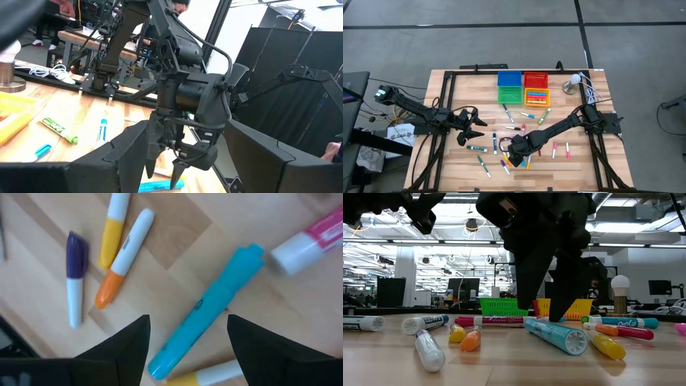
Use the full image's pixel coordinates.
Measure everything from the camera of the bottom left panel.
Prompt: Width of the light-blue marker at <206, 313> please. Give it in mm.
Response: 16 mm.

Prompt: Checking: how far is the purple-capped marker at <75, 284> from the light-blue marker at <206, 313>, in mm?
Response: 112 mm.

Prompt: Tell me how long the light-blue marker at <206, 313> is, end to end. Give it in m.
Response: 0.120 m.

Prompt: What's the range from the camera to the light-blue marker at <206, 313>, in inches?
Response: 4.5 in.

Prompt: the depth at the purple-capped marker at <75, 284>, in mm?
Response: 148 mm.

